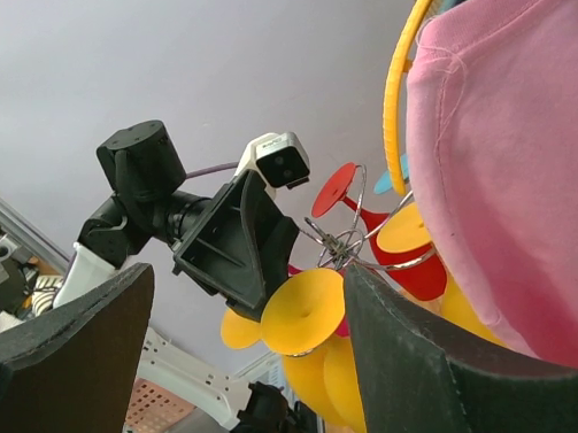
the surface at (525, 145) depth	20.8 centimeters.
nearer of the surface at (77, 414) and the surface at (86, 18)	The surface at (77, 414).
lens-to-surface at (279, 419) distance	67.4 centimeters.
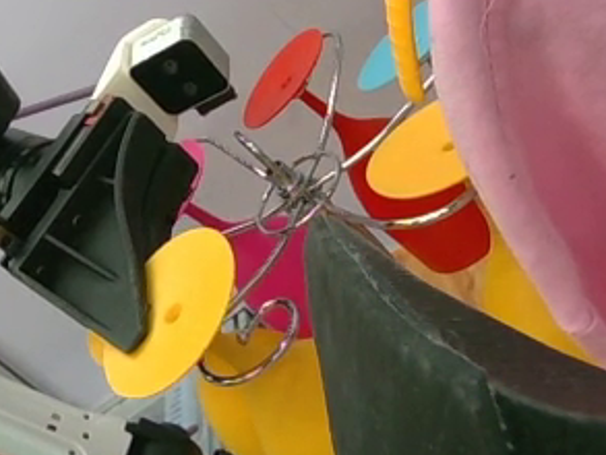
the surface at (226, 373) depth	39.1 centimeters.
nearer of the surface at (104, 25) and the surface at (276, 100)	The surface at (276, 100).
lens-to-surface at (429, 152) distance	35.4 centimeters.
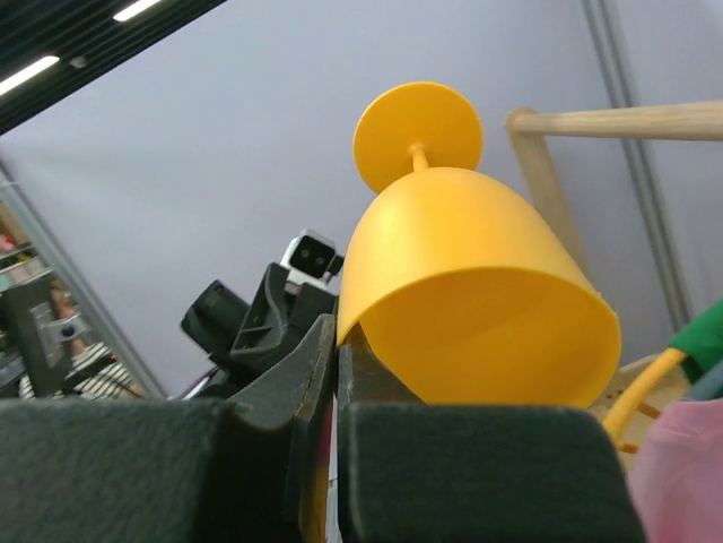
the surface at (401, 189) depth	15.6 centimeters.
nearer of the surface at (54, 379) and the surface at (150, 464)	The surface at (150, 464).
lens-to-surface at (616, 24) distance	67.9 centimeters.
